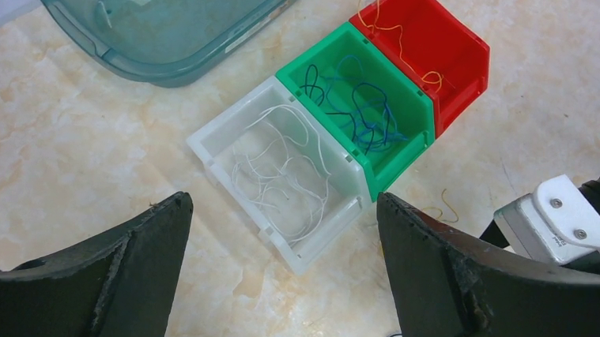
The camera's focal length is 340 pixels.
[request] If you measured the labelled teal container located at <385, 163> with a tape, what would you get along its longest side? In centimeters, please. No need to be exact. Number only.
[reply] 18
